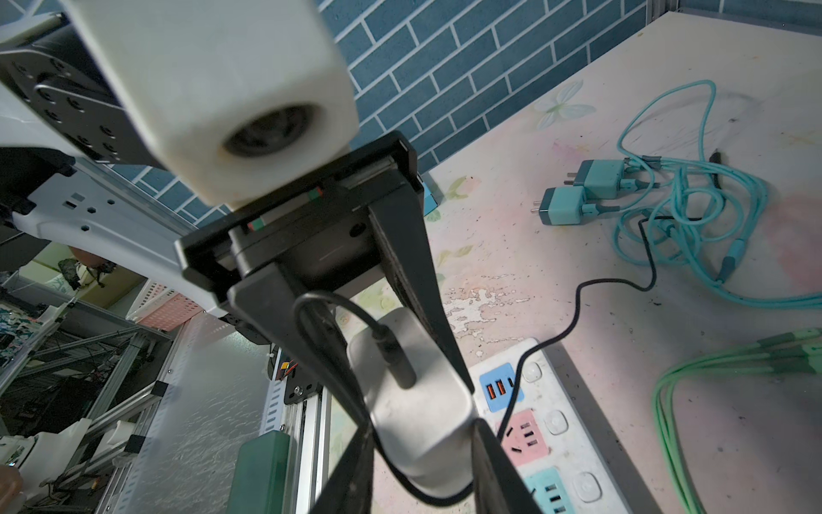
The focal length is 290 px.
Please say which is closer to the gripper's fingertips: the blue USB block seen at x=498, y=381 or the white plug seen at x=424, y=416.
white plug
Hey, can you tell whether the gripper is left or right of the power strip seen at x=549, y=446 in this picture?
left
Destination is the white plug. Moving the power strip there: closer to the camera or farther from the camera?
closer
